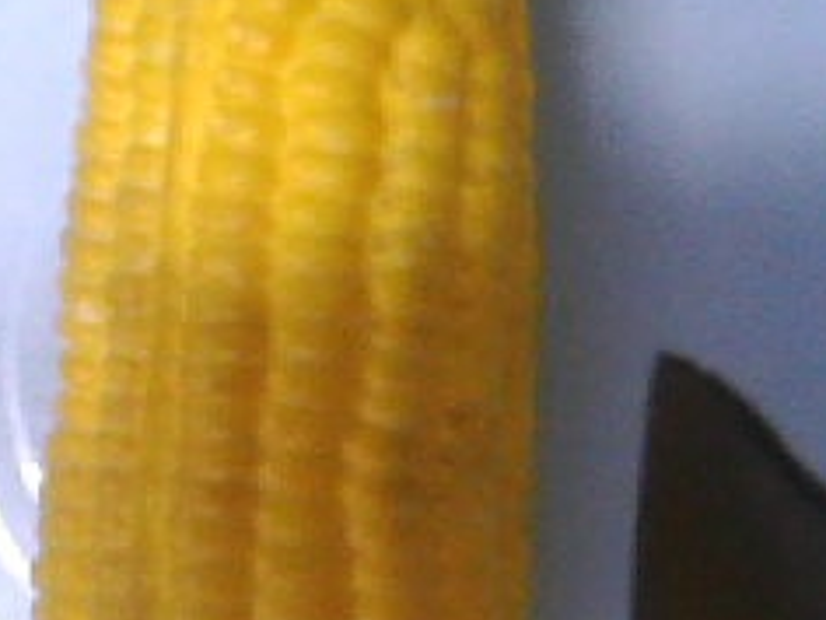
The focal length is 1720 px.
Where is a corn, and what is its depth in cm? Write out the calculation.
Position in the image: (285, 502)
Opposite edges: (83, 138), (530, 170)
Apparent size = √((530 − 83)² + (170 − 138)²) = 448 px
Physical size ≈ 4.2 cm
Depth = focal length × physical size ÷ apparent size = 1720 × 4.2 ÷ 448 = 16.1 cm
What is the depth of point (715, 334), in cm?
19.3
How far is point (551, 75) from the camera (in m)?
0.20
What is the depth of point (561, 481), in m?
0.19
